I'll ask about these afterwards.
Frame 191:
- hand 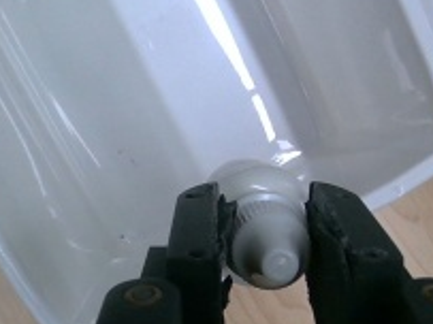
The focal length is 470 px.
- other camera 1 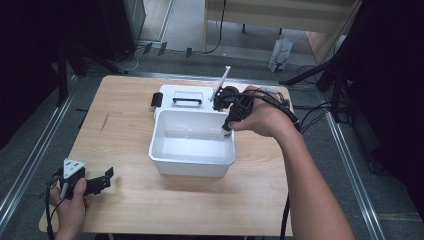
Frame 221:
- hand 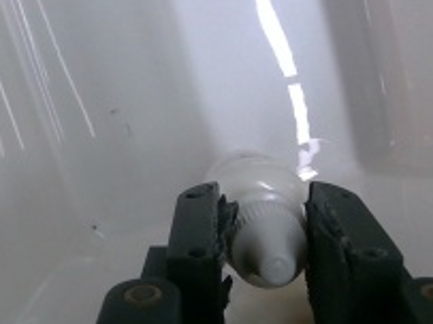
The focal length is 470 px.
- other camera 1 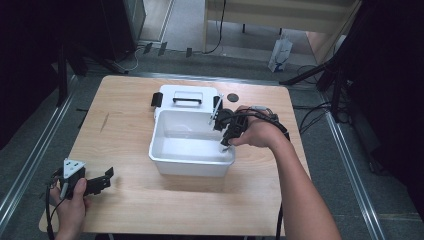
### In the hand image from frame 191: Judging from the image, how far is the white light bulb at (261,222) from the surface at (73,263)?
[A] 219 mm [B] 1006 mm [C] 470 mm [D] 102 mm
A

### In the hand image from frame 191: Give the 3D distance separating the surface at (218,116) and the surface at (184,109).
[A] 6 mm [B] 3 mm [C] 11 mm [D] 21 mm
D

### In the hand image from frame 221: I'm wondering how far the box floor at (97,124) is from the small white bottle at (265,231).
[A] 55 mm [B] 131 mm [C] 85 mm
B

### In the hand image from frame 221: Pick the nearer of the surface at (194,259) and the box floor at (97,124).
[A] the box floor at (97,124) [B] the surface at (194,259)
B

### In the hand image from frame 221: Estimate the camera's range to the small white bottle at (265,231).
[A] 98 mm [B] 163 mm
A

